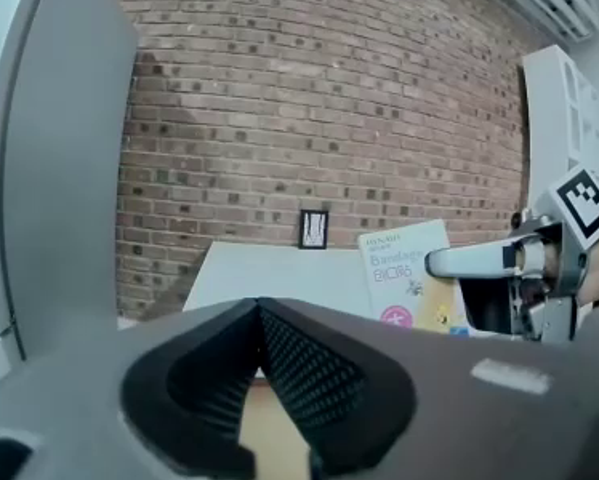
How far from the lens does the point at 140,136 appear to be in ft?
2.289

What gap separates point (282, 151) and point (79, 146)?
0.669 metres

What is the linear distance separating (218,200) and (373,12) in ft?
3.609

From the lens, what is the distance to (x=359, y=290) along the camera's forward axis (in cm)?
66.3

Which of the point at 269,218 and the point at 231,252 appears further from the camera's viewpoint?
the point at 269,218

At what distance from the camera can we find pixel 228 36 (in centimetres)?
67.3

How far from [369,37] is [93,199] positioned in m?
1.236

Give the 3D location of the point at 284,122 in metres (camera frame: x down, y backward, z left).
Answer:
(-0.436, -0.825, 0.046)

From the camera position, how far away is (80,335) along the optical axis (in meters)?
0.535

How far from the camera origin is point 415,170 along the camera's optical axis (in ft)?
3.373

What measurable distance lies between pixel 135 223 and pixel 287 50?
0.908 meters

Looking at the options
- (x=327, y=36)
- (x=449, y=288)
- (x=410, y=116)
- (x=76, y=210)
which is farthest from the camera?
(x=410, y=116)

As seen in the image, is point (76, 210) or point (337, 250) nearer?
point (76, 210)

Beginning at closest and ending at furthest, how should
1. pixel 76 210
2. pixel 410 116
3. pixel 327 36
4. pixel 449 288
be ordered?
1. pixel 449 288
2. pixel 76 210
3. pixel 327 36
4. pixel 410 116

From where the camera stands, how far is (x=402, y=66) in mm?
889

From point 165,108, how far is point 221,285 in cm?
66.9

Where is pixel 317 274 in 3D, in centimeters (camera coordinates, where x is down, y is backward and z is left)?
(10.1, -73.0, -5.5)

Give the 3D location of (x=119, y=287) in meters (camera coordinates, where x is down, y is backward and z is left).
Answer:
(0.230, -0.831, 0.715)

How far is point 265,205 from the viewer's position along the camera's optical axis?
0.893 metres

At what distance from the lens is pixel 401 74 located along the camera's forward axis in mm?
897

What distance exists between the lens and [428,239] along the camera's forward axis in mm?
236

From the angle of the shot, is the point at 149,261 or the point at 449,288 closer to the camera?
the point at 449,288

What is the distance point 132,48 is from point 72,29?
339 mm
